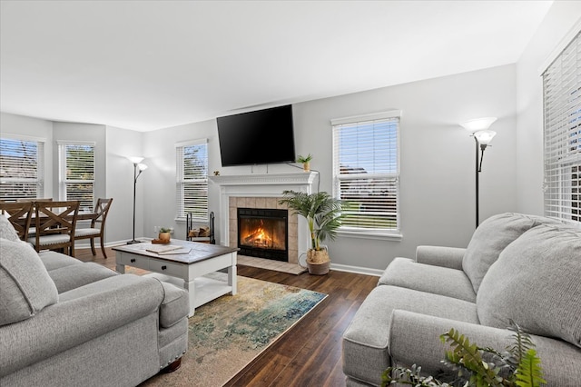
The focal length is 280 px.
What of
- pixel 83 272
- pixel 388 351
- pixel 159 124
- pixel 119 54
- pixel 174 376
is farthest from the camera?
pixel 159 124

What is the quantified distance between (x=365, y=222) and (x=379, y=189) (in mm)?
482

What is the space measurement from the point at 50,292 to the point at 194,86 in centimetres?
306

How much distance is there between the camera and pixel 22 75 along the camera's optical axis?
3283mm

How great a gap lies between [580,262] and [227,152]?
14.7ft

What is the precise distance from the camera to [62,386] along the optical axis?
1181mm

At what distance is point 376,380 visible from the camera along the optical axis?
3.84 feet

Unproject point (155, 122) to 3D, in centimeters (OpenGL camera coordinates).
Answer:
(-263, 139, -540)

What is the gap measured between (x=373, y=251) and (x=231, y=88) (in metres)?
2.88

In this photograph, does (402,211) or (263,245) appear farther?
(263,245)

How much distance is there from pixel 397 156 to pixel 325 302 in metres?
2.03

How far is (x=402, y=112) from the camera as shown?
3.51 m

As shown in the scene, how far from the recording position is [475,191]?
3139 millimetres

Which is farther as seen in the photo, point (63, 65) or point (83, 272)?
point (63, 65)

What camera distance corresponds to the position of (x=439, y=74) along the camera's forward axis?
323cm

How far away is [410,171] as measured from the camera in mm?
3486

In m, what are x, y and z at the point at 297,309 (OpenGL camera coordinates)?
(0.06, -1.09, -2.61)

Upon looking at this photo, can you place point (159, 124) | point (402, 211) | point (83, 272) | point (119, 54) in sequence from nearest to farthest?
point (83, 272), point (119, 54), point (402, 211), point (159, 124)

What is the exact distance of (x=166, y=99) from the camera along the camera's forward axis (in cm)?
412

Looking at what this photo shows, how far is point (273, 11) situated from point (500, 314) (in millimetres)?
2374

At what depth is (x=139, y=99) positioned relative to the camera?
4.12 metres

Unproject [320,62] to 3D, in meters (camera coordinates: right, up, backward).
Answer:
(0.32, 1.41, -2.97)
